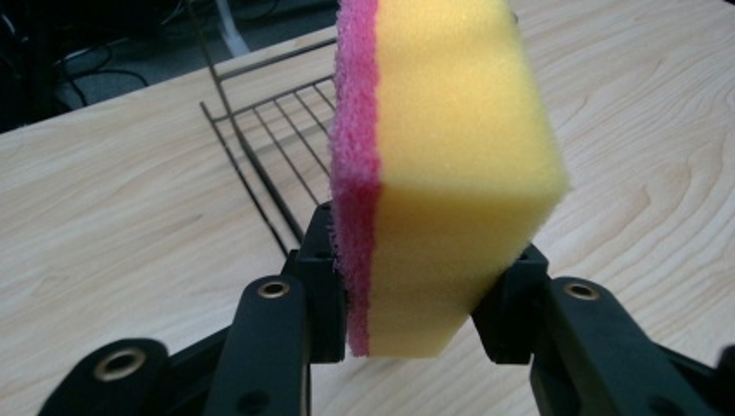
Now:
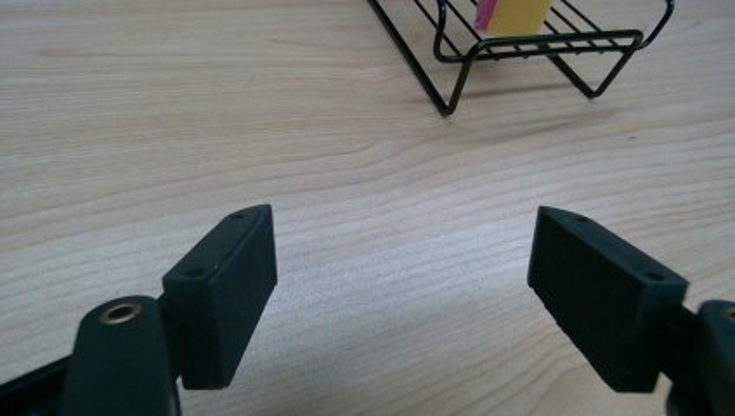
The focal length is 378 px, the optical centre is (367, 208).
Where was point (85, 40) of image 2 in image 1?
[17, 367]
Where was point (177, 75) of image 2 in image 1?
hidden
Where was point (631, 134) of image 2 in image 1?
hidden
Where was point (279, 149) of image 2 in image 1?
out of view
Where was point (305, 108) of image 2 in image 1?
hidden
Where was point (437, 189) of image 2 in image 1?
out of view
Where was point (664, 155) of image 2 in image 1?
hidden
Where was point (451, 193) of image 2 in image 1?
out of view
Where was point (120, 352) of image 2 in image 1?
on the gripper
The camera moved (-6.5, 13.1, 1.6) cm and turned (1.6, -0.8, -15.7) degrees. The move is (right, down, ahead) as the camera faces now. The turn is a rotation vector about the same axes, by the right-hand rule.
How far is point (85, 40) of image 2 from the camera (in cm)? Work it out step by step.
Match in image 1: (17, 367)
Lens distortion: small
Without the rotation = (17, 367) rotated by (-1.6, 0.8, 15.7) degrees = (-7, 277)
Parallax in y = 277 - 40 = 237 px
Pixels from centre = 277 - 208 = 69 px
Depth = (focal length · move down - pixels from centre · move ahead) / parallax = (378 · 13.1 - 69 · 1.6) / 237 = (4951.8 - 110.4) / 237 = 4841.4 / 237 = 20.4 cm
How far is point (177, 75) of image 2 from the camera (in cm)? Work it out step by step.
Match in image 1: hidden, so can't triangulate
Depth ≈ 19.6 cm
